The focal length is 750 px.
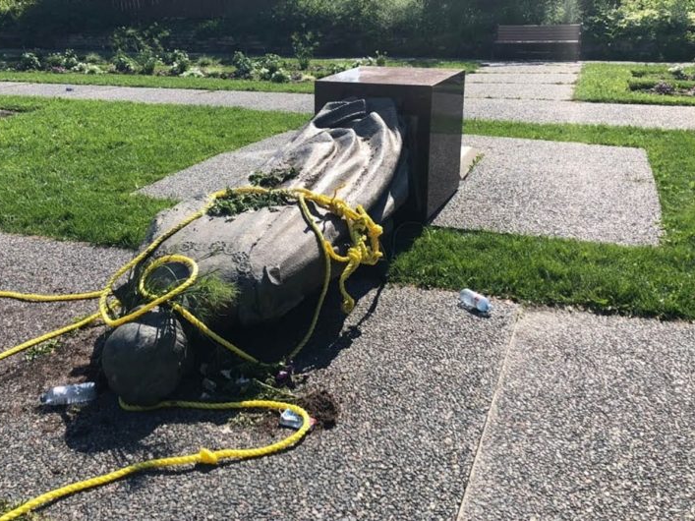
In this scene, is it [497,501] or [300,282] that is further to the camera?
[300,282]

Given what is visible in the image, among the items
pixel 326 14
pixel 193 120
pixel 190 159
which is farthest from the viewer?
pixel 326 14

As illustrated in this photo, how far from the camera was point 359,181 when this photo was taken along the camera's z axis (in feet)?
15.4

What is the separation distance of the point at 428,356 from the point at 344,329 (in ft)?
1.83

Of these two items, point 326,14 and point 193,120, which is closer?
point 193,120

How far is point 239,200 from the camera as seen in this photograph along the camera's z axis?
13.8ft

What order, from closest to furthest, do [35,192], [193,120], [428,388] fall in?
[428,388], [35,192], [193,120]

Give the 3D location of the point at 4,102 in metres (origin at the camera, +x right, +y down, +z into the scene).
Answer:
(-5.75, -2.65, 12.22)

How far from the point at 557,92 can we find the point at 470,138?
4.63 m

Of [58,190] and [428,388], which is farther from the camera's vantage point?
[58,190]

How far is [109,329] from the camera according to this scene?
3.90 metres

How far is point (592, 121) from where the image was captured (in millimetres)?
10353

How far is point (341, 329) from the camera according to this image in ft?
14.0

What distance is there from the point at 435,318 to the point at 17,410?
232 cm

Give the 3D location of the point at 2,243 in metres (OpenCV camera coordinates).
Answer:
(-2.71, -0.14, 5.72)

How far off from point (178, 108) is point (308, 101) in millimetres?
2119

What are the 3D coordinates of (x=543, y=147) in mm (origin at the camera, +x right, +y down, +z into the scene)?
(2254, -1300, 8739)

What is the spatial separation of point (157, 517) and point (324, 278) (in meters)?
1.67

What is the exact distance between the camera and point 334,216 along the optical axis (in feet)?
14.0

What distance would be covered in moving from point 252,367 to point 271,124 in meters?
6.97

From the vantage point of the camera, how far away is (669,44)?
59.9 feet

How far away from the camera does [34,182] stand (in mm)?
7280

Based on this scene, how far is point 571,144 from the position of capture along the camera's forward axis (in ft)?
29.5
